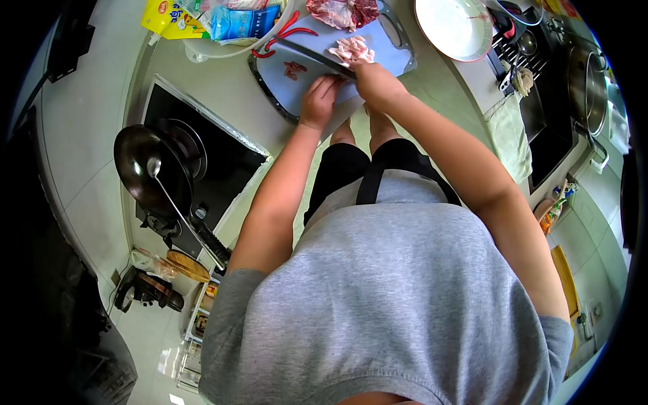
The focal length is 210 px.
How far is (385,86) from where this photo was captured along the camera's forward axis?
11.39 inches

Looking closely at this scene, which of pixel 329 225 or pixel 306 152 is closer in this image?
pixel 329 225

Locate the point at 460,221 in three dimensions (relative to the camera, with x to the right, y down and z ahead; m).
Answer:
(0.141, 0.020, 0.173)

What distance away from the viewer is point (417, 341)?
119 mm

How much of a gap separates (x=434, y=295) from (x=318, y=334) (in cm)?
10.4

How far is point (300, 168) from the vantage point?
390 millimetres

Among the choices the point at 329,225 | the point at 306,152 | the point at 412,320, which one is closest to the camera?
the point at 412,320

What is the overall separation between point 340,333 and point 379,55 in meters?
0.484

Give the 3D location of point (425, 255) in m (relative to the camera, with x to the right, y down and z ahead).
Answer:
(0.095, 0.050, 0.167)

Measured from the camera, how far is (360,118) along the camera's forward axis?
1.219 meters

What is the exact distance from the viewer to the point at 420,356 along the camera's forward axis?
0.109 metres

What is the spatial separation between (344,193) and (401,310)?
243mm

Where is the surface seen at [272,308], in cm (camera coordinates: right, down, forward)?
(-4.3, 9.7, 16.6)

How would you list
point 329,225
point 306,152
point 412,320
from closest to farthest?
point 412,320 → point 329,225 → point 306,152

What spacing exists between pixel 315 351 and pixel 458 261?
0.471 feet

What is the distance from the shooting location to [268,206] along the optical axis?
35.0 cm

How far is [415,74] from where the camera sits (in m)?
0.941

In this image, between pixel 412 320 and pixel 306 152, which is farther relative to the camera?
pixel 306 152

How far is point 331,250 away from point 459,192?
0.217 meters

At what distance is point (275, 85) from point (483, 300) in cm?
50.7

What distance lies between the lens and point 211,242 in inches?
18.59

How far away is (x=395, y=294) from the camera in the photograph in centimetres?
14.6
